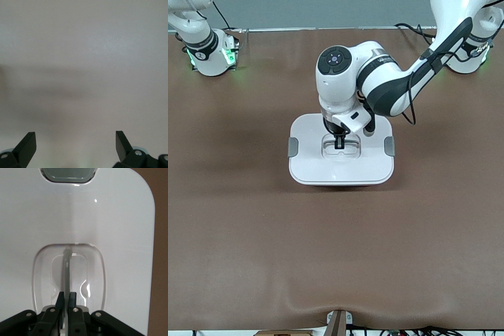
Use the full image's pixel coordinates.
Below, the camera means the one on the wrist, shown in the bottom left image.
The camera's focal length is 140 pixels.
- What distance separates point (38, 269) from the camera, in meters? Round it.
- Somewhere near 0.17 m.
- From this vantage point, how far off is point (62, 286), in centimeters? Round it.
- The depth is 18 cm.
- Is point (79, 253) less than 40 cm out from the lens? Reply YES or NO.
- YES.
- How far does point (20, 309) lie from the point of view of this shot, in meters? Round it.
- Depth: 0.18 m.
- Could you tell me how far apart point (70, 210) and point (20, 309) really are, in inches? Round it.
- Somewhere around 6 in.
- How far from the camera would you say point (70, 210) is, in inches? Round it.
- The depth is 7 in.
